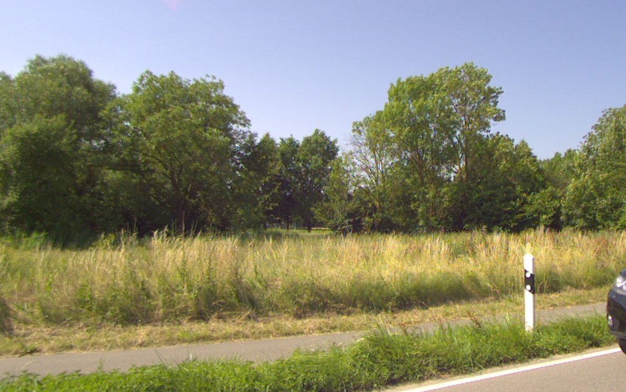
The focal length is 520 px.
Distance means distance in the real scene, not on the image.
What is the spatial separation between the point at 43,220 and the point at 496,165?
116 feet

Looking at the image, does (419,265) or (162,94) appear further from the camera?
(162,94)

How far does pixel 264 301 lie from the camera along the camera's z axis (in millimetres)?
9754

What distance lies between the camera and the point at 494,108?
163 feet

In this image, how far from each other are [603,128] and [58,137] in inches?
1843

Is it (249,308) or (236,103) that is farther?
(236,103)

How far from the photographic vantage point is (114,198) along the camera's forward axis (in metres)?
39.6

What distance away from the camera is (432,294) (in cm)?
1094

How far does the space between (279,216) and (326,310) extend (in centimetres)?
7063

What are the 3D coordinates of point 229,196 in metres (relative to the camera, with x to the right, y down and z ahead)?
(-6.30, 0.04, 39.97)

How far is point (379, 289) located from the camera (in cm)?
1063

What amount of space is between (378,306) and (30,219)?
2768 cm

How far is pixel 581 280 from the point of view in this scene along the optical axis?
13.2 metres

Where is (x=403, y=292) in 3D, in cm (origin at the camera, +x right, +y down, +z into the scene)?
(190, 192, 1065)

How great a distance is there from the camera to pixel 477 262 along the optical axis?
12.1 metres

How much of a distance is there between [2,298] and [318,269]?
5.48m

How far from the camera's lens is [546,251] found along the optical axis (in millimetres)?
13250

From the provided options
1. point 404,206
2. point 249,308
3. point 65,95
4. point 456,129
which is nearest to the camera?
point 249,308

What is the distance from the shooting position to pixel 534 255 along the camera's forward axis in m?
13.2

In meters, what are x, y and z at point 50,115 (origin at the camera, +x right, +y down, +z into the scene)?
(-15.56, -4.56, 32.10)

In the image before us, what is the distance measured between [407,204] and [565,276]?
3832 cm

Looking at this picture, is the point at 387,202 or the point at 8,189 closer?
the point at 8,189

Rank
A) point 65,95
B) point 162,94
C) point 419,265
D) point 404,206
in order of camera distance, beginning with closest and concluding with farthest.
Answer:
point 419,265, point 65,95, point 162,94, point 404,206
